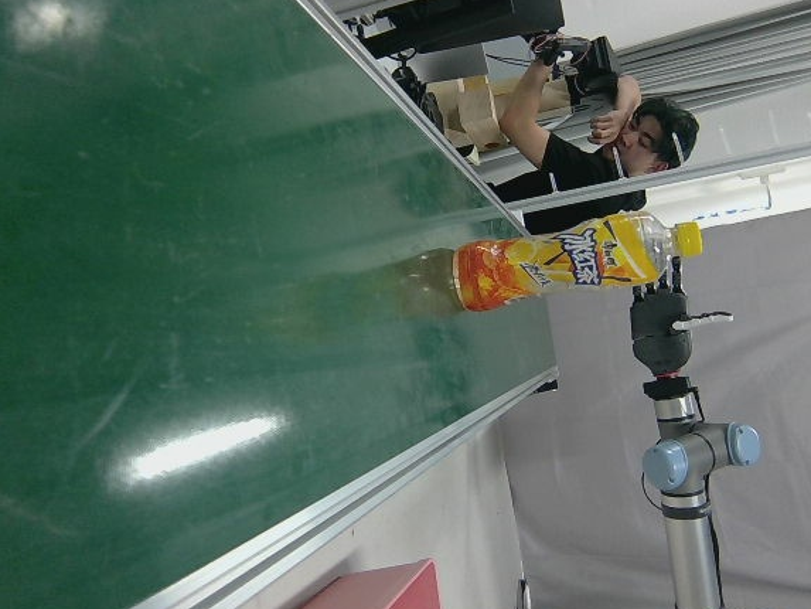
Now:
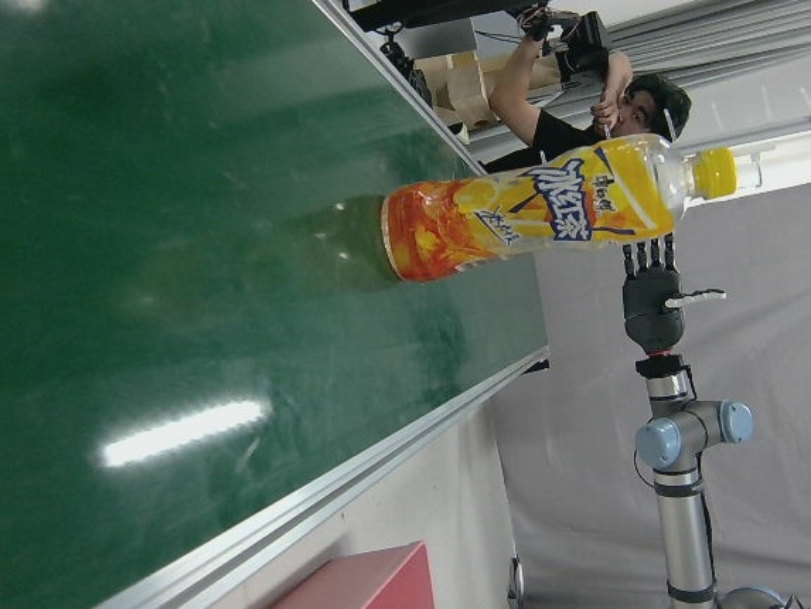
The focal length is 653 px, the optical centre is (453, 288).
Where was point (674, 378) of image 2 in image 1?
[681, 400]
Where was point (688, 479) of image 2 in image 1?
[695, 501]
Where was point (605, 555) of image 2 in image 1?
[613, 578]
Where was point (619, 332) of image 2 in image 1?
[627, 353]
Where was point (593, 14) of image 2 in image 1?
[603, 40]
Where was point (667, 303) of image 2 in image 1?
[674, 326]
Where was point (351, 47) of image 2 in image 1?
[369, 80]
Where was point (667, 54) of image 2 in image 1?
[677, 77]
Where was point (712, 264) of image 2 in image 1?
[720, 286]
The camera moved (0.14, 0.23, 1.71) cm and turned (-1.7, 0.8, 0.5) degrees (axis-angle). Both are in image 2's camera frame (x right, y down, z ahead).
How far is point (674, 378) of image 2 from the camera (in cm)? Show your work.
Match in image 1: (681, 400)
Lens distortion: small
With the camera's turn undone = (681, 400) rotated by (1.7, -0.8, -0.5) degrees = (671, 378)
Shift in x = 671 - 674 = -3 px, too small to triangulate
Estimated depth ~ 122.0 cm
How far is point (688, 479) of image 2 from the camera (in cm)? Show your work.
Match in image 1: (695, 501)
Lens distortion: small
With the camera's turn undone = (695, 501) rotated by (1.7, -0.8, -0.5) degrees = (684, 477)
Shift in x = 684 - 688 = -4 px, too small to triangulate
Estimated depth ~ 110.3 cm
